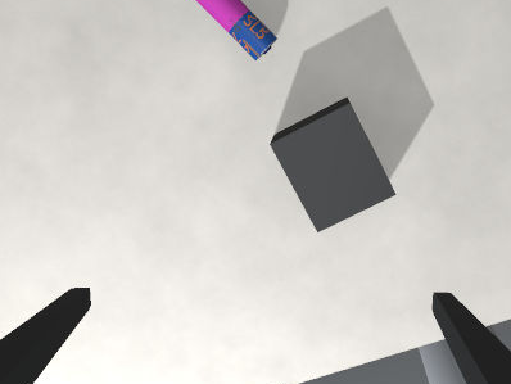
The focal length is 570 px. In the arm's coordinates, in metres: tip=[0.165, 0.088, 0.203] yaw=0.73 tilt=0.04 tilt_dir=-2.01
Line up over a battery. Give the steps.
Battery: at (227, 9)
Spot straight below the gripper: (294, 154)
Error right in the picture ≈ -0.044 m
Error up in the picture ≈ 0.090 m
Picture right, in the arm's axes = (cos(yaw), sin(yaw)) = (cos(0.73), sin(0.73)) = (0.745, 0.667)
Picture up, in the arm's axes = (-sin(yaw), cos(yaw)) = (-0.667, 0.745)
Move = error right * picture right + error up * picture up = -0.044 * (0.745, 0.667) + 0.090 * (-0.667, 0.745) = (-0.093, 0.038) m
New position = tip + move = (0.165, 0.088) + (-0.093, 0.038) = (0.072, 0.126) m
Distance to move = sqrt((-0.093)^2 + 0.038^2) = 0.100 m
Lined up before moving (within 0.02 m)? 0.100 >= 0.02, so no
